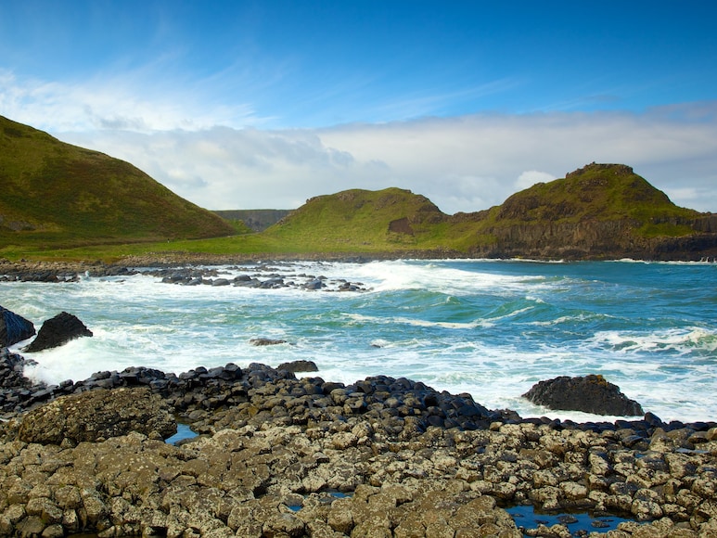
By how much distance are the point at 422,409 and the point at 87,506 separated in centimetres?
660

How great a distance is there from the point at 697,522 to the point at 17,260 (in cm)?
6938

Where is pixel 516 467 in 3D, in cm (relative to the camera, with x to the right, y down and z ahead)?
(238, 303, 875)

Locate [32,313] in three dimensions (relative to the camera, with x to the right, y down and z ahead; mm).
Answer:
(-15037, 2087, 25029)

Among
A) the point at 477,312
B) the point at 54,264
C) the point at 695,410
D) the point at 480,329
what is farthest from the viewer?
the point at 54,264

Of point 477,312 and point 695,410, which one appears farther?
point 477,312

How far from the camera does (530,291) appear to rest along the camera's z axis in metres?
43.7

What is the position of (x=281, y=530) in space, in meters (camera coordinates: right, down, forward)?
(-0.93, 3.13, 6.69)

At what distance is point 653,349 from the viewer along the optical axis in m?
20.3

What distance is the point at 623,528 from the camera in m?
7.16

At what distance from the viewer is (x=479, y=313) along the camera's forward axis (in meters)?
29.7

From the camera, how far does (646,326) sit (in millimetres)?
24782

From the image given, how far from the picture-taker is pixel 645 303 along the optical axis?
34496 millimetres

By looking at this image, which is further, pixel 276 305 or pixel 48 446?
pixel 276 305

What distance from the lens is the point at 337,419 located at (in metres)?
10.7

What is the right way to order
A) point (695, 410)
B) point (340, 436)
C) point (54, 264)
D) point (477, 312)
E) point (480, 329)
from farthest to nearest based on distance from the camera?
1. point (54, 264)
2. point (477, 312)
3. point (480, 329)
4. point (695, 410)
5. point (340, 436)

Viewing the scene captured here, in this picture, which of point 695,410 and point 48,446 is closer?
point 48,446

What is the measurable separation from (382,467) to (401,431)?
171 cm

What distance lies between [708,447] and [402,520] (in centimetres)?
605

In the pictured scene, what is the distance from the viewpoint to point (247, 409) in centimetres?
1161

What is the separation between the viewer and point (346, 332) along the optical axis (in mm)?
23380

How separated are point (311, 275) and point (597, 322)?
122ft

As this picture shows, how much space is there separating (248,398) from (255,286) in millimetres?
34222
